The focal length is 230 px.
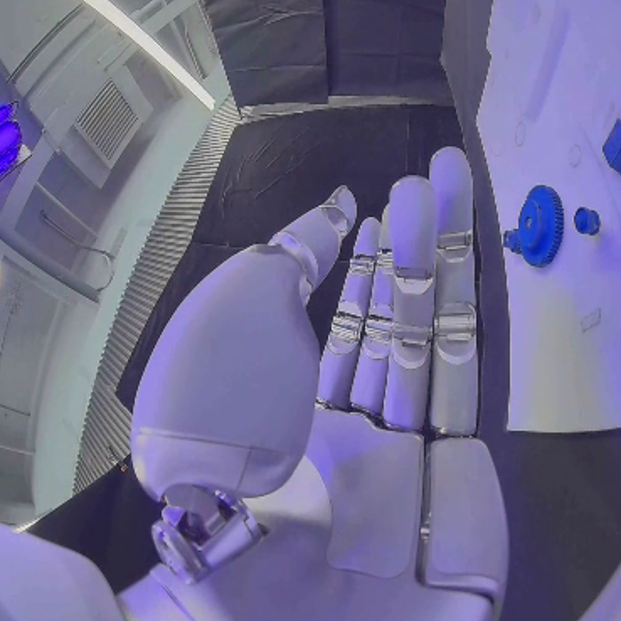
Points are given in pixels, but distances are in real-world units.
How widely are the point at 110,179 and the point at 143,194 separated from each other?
0.573 m

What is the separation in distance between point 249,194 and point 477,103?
1013 mm

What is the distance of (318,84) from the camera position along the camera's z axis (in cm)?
101.9

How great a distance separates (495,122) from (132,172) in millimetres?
2411

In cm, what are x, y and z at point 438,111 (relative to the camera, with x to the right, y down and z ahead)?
(64.6, -76.5, 86.0)

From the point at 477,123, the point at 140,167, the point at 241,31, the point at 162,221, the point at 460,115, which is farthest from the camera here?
the point at 140,167

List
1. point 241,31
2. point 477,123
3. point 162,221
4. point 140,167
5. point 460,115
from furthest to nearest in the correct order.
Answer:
point 140,167
point 162,221
point 241,31
point 460,115
point 477,123

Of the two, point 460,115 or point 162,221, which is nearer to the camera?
point 460,115

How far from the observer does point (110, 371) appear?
40.75 inches

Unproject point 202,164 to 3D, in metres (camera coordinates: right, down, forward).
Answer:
(-0.728, -0.777, 1.311)

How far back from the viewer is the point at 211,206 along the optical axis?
1.132m

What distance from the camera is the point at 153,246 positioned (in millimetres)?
1194

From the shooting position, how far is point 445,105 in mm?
862

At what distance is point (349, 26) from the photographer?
0.744 metres

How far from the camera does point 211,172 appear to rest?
125.1 centimetres

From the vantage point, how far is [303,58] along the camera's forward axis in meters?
0.911

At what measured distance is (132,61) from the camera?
1319 millimetres

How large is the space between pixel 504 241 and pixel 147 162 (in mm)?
2309

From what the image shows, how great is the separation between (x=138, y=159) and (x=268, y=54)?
1514 mm

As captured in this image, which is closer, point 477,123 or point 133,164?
point 477,123

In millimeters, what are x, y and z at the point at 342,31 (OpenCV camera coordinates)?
(168, -1074, 772)

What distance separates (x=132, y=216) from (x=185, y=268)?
0.873 m

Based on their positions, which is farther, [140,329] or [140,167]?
[140,167]
